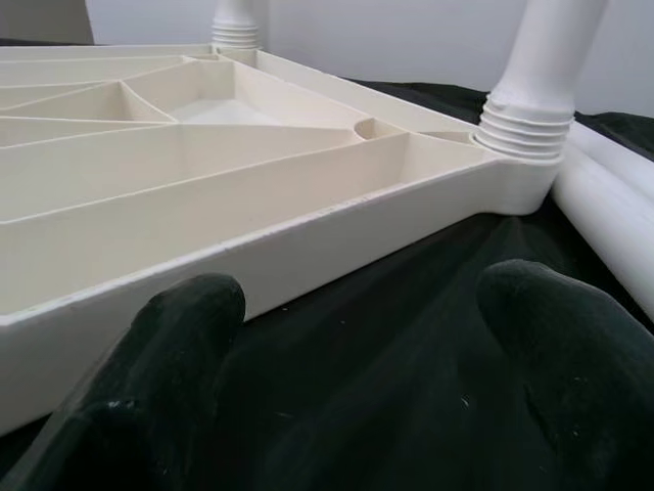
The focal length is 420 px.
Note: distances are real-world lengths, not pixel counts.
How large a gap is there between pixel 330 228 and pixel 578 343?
95 mm

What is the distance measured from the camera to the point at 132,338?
0.218ft

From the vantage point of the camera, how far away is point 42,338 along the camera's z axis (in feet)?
0.314

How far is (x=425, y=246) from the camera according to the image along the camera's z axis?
0.209 m

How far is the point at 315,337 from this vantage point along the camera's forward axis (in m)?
0.150

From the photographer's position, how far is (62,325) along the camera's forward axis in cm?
9.8

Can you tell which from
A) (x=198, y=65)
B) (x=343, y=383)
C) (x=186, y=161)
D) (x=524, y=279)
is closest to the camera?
(x=524, y=279)

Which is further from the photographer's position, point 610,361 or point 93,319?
point 93,319

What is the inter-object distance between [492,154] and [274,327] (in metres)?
0.155

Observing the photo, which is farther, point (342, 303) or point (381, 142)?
point (381, 142)

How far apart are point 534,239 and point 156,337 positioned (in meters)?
0.209

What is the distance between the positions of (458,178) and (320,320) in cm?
9.9

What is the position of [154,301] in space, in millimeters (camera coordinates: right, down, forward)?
(-33, 11, 79)

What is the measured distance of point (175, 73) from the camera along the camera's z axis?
1.132ft

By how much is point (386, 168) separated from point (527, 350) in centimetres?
17.9

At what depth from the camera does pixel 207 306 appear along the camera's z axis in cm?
8.1

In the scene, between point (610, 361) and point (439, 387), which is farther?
point (439, 387)

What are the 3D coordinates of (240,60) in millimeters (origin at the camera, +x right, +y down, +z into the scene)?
(-92, -193, 443)

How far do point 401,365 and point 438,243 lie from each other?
8.9 cm

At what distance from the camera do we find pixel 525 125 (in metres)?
0.226

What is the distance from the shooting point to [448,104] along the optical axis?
0.431m

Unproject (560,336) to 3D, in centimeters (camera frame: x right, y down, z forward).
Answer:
(4.1, 1.6, 7.2)

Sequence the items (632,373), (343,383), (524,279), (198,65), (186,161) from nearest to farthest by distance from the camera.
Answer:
(632,373) → (524,279) → (343,383) → (186,161) → (198,65)
